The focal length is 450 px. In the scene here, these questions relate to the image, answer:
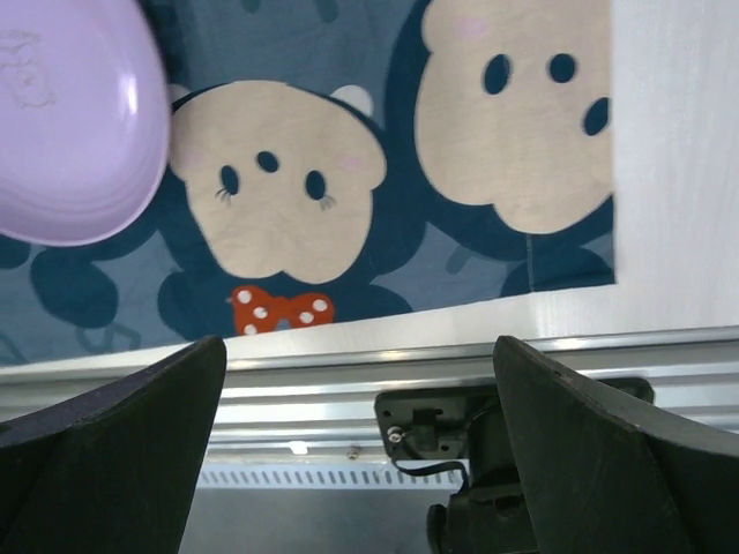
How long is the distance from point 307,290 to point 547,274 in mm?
157

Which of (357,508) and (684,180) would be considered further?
(357,508)

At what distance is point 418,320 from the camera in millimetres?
315

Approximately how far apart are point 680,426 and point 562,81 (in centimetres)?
19.9

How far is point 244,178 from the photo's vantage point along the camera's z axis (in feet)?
0.911

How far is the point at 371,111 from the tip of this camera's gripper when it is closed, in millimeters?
149

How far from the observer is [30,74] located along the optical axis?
0.854ft

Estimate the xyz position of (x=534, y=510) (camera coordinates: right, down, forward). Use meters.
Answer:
(0.042, 0.059, 0.116)

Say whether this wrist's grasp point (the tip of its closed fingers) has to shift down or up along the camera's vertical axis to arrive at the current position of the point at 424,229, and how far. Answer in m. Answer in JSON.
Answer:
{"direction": "up", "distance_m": 0.052}

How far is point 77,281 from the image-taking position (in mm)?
339

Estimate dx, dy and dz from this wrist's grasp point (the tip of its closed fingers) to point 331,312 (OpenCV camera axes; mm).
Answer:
(-23, 2, 171)

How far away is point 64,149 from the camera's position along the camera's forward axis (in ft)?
0.925

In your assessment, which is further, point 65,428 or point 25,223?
point 25,223

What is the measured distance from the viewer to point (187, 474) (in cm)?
11.8

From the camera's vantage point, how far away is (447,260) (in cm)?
28.7

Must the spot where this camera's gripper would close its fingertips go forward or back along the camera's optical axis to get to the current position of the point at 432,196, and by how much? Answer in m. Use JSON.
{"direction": "forward", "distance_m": 0.118}

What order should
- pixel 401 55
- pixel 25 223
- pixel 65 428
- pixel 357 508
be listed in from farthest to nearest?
pixel 357 508
pixel 25 223
pixel 401 55
pixel 65 428

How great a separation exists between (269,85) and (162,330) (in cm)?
20.9

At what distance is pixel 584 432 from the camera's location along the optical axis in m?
0.089

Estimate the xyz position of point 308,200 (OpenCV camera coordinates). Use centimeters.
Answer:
(-3.7, -5.0, 27.9)

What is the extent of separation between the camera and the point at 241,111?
0.842ft

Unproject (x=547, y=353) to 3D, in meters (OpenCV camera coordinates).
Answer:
(0.128, 0.052, 0.323)

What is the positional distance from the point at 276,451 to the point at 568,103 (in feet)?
1.173

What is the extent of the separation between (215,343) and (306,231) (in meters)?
0.158

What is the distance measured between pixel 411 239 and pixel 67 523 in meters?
0.234

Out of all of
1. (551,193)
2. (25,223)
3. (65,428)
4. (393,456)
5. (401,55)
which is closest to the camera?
(65,428)
